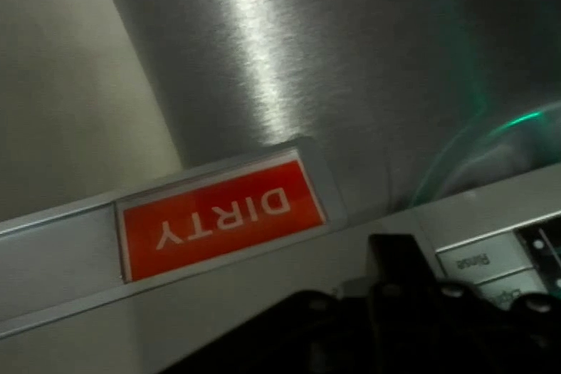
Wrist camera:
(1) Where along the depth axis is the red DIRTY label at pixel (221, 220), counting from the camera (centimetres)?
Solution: It's about 20.5 centimeters away.
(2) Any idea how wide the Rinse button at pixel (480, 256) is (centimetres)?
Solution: 1.4 centimeters
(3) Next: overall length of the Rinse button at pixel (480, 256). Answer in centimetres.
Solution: Roughly 2.8 centimeters.
